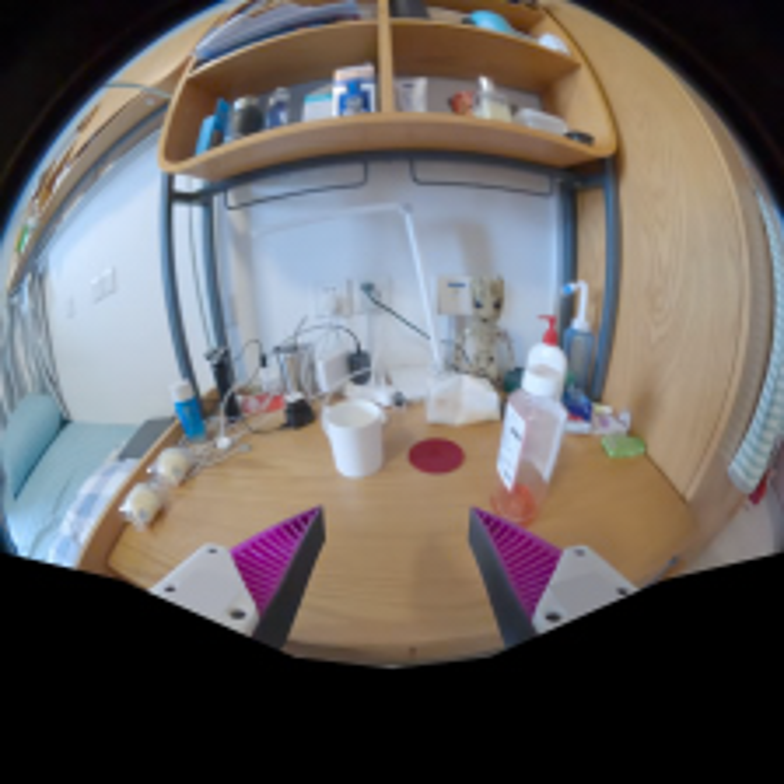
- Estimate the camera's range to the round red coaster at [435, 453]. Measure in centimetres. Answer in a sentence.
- The camera is separated from the round red coaster at [435, 453] by 46.7 cm.
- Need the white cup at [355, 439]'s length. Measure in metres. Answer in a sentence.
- The longest visible dimension of the white cup at [355, 439] is 0.113 m.
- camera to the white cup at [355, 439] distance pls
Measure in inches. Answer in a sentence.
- The white cup at [355, 439] appears at a camera distance of 15.4 in.
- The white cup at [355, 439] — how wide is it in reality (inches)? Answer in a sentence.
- Measured across, the white cup at [355, 439] comes to 2.8 in.
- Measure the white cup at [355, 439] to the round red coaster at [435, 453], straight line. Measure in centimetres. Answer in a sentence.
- The distance separating the white cup at [355, 439] and the round red coaster at [435, 453] is roughly 14.2 cm.
